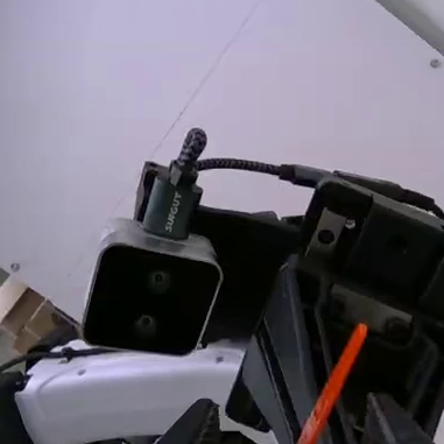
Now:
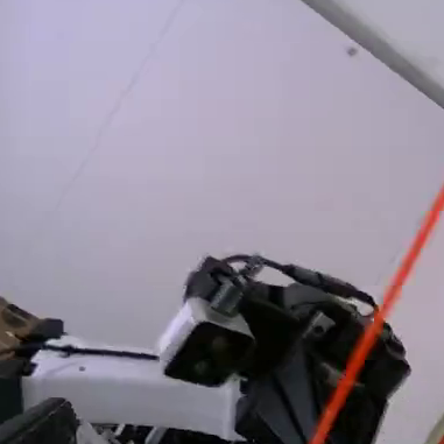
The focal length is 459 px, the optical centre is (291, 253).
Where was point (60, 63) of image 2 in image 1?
[129, 65]
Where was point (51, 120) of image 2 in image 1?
[115, 123]
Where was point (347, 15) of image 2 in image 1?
[433, 25]
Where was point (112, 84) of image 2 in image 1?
[179, 88]
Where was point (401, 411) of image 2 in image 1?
out of view
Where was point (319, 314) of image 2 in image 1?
moved
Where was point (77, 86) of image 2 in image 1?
[144, 89]
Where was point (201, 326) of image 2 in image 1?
moved
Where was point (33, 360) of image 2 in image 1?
moved
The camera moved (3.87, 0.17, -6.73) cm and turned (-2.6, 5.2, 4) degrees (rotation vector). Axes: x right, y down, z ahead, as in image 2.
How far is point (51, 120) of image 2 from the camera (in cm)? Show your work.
Same point in image 1: (115, 123)
Lens distortion: small
With the camera's turn undone = (115, 123) rotated by (2.6, -5.2, -4) degrees = (52, 109)
Shift in y = 109 - 120 = -11 px
Pixels from centre = 109 - 253 = -144 px
Depth = (focal length · move down - pixels from centre · move ahead) / shift = (459 · 0.17 - (-144) · (-6.73)) / (-11) = (78.03 - 969.12) / (-11) = -891.09 / (-11) = 81.0 cm
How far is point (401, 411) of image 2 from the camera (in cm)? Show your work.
Same point in image 1: out of view, so can't triangulate
Estimated depth ≈ 63.4 cm
